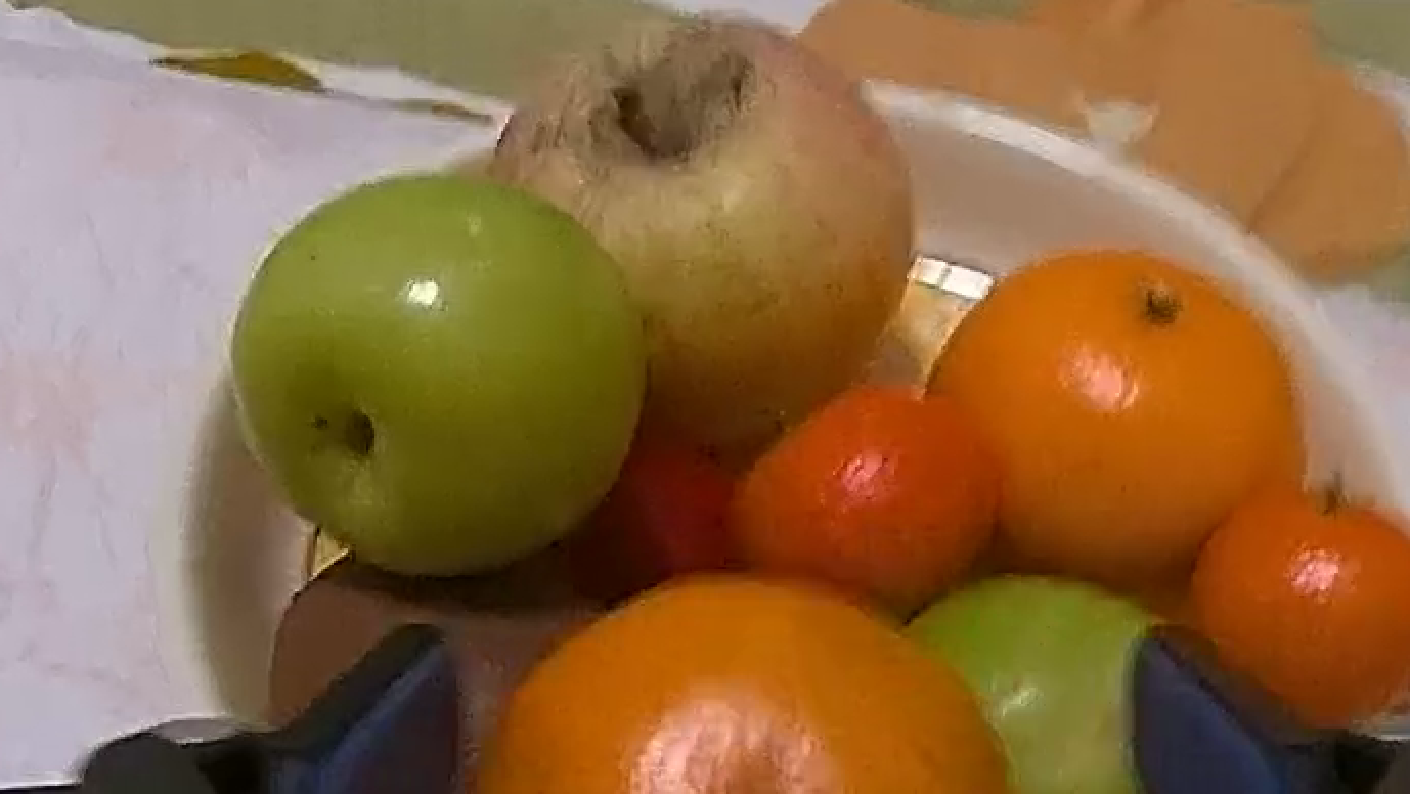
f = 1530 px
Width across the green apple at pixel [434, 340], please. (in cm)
5.5

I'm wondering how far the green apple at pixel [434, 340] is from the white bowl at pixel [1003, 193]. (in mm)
143

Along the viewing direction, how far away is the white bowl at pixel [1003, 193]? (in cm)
29.6

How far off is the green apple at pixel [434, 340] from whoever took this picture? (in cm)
18.5

